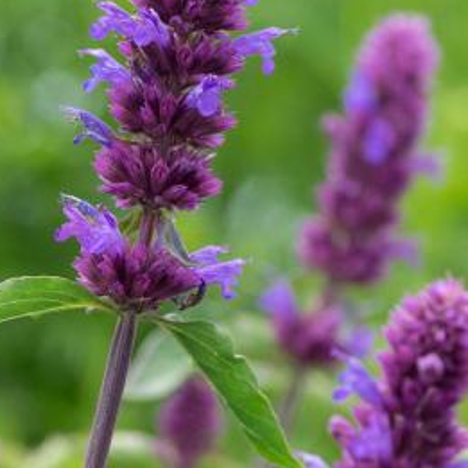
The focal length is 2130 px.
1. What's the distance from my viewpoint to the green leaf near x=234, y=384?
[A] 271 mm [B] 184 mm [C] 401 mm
[C] 401 mm
